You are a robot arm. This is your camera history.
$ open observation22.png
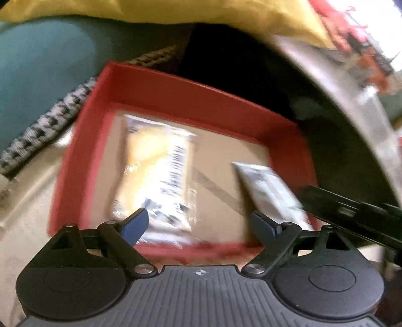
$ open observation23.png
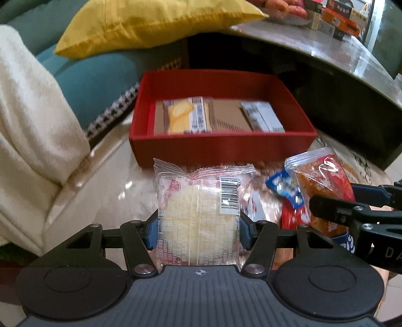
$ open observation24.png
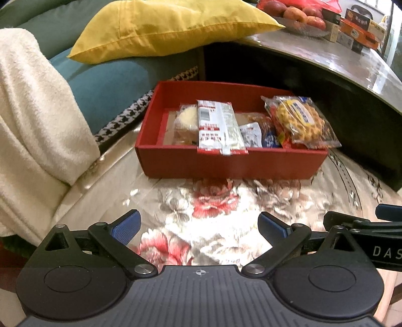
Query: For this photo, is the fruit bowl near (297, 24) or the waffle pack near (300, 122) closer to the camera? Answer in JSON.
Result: {"value": "waffle pack"}
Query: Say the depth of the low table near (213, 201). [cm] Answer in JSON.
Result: {"value_cm": 26.7}
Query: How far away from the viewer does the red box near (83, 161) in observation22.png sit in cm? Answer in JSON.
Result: {"value_cm": 15.4}
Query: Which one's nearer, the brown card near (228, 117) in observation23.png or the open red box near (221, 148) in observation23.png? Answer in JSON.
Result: {"value": "open red box"}
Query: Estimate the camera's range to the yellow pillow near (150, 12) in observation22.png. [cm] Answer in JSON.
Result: {"value_cm": 12.4}
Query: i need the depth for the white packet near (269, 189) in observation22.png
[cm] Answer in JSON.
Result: {"value_cm": 21.6}
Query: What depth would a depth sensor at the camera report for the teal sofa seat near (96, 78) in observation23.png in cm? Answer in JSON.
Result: {"value_cm": 24.7}
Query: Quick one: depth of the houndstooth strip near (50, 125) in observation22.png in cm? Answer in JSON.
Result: {"value_cm": 13.7}
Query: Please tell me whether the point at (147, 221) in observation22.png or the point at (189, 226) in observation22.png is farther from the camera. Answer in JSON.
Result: {"value": "point at (189, 226) in observation22.png"}
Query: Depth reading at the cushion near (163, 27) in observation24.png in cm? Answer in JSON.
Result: {"value_cm": 25.5}
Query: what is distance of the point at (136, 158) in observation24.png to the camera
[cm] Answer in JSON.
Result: {"value_cm": 31.6}
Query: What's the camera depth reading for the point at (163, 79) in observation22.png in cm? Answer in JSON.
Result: {"value_cm": 19.2}
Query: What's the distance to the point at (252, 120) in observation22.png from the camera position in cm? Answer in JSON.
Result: {"value_cm": 25.1}
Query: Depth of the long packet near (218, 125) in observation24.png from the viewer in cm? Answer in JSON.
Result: {"value_cm": 24.8}
